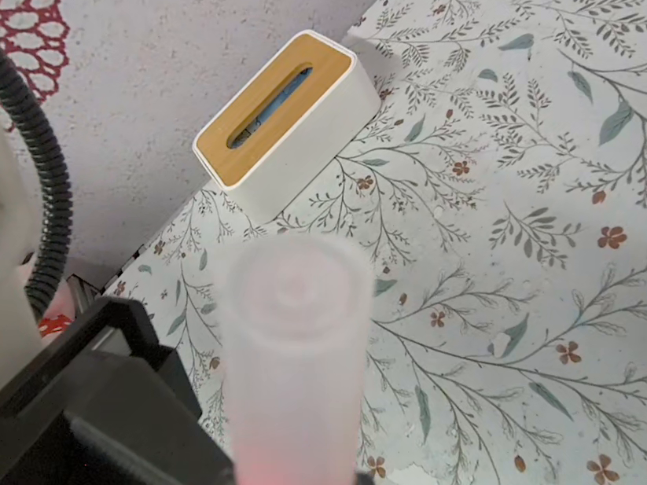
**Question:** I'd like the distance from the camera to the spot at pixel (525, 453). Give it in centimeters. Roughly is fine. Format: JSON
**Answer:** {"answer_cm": 32}

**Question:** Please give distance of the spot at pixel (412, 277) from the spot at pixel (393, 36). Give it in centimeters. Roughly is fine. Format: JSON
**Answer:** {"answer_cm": 29}

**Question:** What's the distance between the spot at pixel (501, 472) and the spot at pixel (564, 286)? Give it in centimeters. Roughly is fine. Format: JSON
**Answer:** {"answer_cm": 12}

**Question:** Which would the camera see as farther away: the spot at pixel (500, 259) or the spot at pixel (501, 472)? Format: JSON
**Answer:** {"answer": "spot at pixel (500, 259)"}

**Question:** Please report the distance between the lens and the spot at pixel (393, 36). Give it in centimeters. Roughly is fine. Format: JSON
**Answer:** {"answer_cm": 58}

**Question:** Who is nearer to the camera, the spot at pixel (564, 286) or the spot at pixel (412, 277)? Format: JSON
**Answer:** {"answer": "spot at pixel (564, 286)"}

